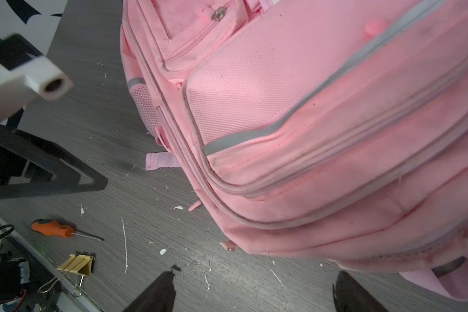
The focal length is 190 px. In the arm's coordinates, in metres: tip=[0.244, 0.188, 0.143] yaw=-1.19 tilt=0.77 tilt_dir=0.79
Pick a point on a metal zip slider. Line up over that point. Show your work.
Metal zip slider: at (219, 13)
Spot straight below the gripper: (296, 243)
Offset right in the picture ≈ -0.045 m
Offset up in the picture ≈ 0.199 m
Picture right, in the arm's axes = (cos(yaw), sin(yaw)) = (cos(-1.19), sin(-1.19)) = (0.372, -0.928)
Picture up, in the arm's axes = (-sin(yaw), cos(yaw)) = (0.928, 0.372)
Move = offset right * picture right + offset up * picture up = -0.045 * (0.372, -0.928) + 0.199 * (0.928, 0.372) = (0.168, 0.116) m
New position = tip + move = (0.244, 0.188) + (0.168, 0.116) = (0.412, 0.304) m
Distance to move = sqrt(0.168^2 + 0.116^2) = 0.204 m
Lined up before moving (within 0.02 m)? 0.204 >= 0.02, so no
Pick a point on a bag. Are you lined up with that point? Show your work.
Bag: at (342, 121)
Spot straight below the gripper: (296, 243)
Offset right in the picture ≈ 0.047 m
Offset up in the picture ≈ 0.079 m
Picture right, in the arm's axes = (cos(yaw), sin(yaw)) = (cos(-1.19), sin(-1.19)) = (0.372, -0.928)
Picture up, in the arm's axes = (-sin(yaw), cos(yaw)) = (0.928, 0.372)
Move = offset right * picture right + offset up * picture up = 0.047 * (0.372, -0.928) + 0.079 * (0.928, 0.372) = (0.091, -0.014) m
New position = tip + move = (0.244, 0.188) + (0.091, -0.014) = (0.335, 0.174) m
Distance to move = sqrt(0.091^2 + (-0.014)^2) = 0.092 m
Lined up (within 0.02 m)? 0.092 >= 0.02, so no
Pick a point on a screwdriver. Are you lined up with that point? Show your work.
Screwdriver: at (49, 227)
Spot straight below the gripper: (296, 243)
Offset right in the picture ≈ -0.419 m
Offset up in the picture ≈ 0.011 m
Picture right, in the arm's axes = (cos(yaw), sin(yaw)) = (cos(-1.19), sin(-1.19)) = (0.372, -0.928)
Picture up, in the arm's axes = (-sin(yaw), cos(yaw)) = (0.928, 0.372)
Move = offset right * picture right + offset up * picture up = -0.419 * (0.372, -0.928) + 0.011 * (0.928, 0.372) = (-0.146, 0.393) m
New position = tip + move = (0.244, 0.188) + (-0.146, 0.393) = (0.098, 0.581) m
Distance to move = sqrt((-0.146)^2 + 0.393^2) = 0.419 m
Lined up (within 0.02 m)? 0.419 >= 0.02, so no
